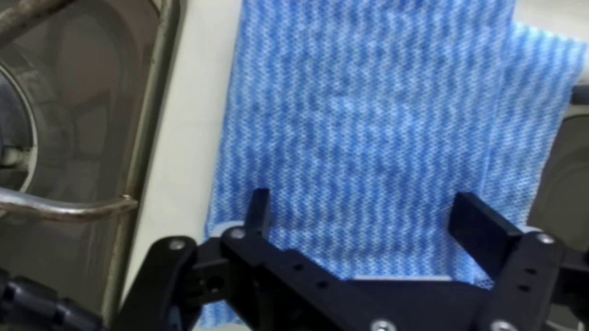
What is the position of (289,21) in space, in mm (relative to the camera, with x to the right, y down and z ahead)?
(-3, -61, 142)

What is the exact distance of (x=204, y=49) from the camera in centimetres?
15.1

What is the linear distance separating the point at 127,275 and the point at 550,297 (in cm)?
16.8

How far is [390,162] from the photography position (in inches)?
6.04

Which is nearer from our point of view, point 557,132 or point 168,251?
point 168,251

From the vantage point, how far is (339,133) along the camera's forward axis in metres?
0.15

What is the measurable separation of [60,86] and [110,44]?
0.03 meters

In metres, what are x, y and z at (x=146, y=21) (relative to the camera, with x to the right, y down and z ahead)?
(-0.071, -0.068, 0.159)

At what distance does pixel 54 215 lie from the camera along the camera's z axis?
0.13 meters

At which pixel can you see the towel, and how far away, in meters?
(359,110), 0.151 meters

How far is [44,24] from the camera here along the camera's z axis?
16.1 cm

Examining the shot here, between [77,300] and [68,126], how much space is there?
0.09 m

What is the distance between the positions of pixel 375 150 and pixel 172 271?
9.9cm

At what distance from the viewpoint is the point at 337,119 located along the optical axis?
5.93 inches

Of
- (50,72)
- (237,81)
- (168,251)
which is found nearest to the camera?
(168,251)

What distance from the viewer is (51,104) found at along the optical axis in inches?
6.62

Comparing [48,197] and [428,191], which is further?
[48,197]

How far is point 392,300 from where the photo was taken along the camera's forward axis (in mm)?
87
